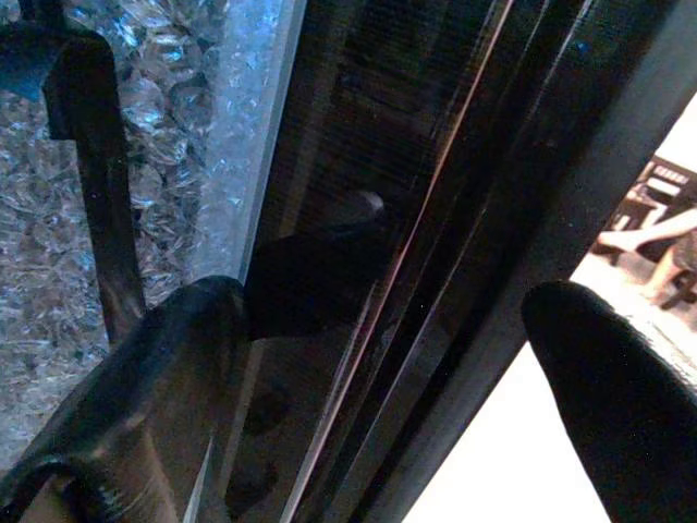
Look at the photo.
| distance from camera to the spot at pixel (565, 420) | 81 mm |
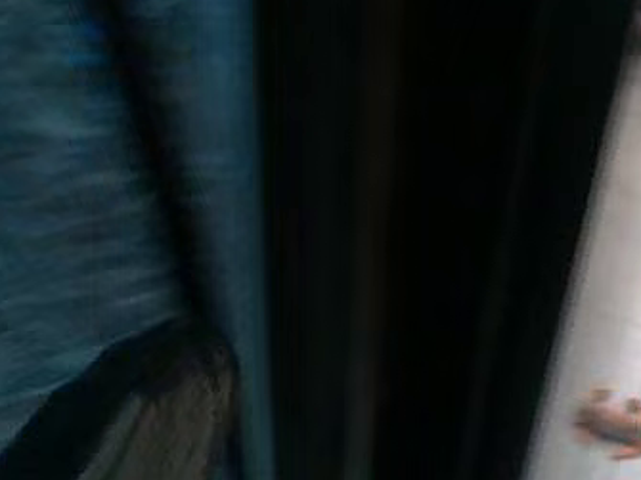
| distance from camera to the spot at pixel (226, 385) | 103 mm |
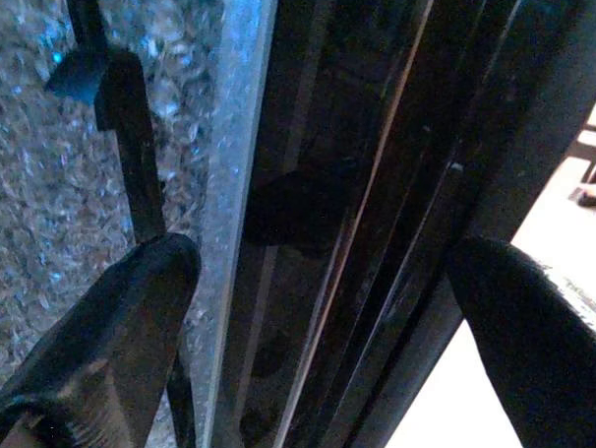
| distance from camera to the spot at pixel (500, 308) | 75 mm |
